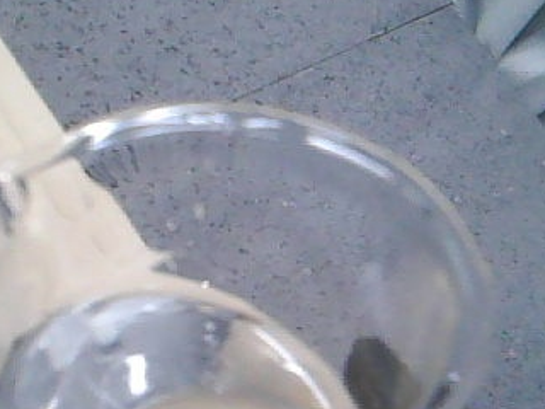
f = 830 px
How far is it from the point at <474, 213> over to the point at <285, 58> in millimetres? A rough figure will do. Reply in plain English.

About 123mm.

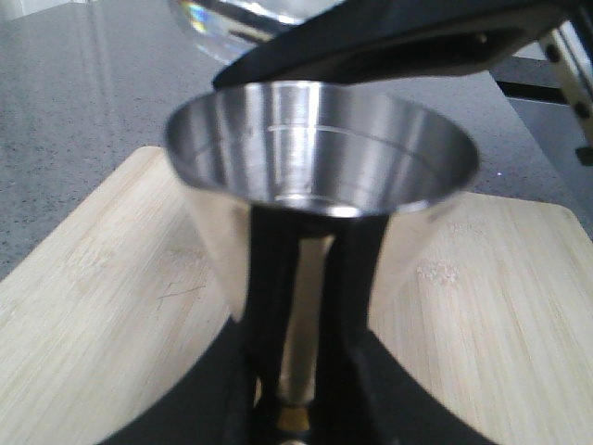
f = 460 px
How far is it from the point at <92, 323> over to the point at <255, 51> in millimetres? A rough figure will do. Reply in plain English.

About 132mm.

